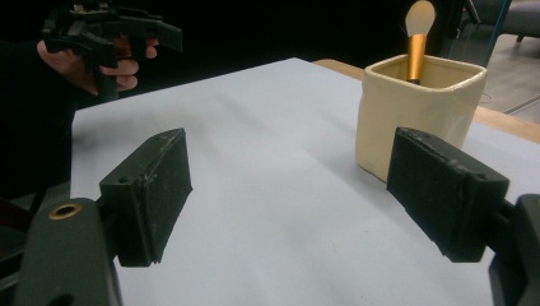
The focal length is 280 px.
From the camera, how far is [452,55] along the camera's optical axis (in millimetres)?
1538

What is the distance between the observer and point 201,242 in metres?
0.243

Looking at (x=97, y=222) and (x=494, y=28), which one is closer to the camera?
(x=97, y=222)

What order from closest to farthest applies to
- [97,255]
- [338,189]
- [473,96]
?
[97,255] < [473,96] < [338,189]

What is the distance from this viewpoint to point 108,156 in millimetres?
377

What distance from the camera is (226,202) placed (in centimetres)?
28.6

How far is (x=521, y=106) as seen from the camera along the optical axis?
1.853 meters

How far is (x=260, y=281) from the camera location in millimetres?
210

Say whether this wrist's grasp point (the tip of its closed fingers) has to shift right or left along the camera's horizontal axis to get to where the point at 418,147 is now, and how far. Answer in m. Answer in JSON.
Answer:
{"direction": "right", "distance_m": 0.039}

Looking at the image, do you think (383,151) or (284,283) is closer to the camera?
(284,283)

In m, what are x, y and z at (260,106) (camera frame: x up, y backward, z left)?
(0.079, -0.473, 0.016)

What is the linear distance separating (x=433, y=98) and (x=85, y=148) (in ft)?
1.433

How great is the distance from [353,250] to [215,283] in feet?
0.368

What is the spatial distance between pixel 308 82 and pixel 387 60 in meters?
0.282

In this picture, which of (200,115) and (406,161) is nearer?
(406,161)

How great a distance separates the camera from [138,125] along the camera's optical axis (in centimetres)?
44.8

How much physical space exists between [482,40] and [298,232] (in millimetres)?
2063

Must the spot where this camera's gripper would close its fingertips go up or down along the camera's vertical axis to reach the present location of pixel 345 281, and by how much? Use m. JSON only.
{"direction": "down", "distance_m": 0.088}

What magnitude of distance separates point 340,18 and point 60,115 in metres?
1.100

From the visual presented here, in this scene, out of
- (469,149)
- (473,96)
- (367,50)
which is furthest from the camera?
(367,50)

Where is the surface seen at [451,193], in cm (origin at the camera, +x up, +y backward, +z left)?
(-1.1, -7.4, -4.9)

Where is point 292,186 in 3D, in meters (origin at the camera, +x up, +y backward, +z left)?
(-0.036, -0.298, -0.024)

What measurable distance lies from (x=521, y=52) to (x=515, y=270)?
12.685 feet

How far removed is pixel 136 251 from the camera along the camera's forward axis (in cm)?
7.1

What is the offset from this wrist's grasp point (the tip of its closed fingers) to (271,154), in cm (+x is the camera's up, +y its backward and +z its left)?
(0.4, -23.8, 0.6)

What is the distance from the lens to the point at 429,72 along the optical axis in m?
0.280

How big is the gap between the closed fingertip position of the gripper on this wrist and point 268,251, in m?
0.141
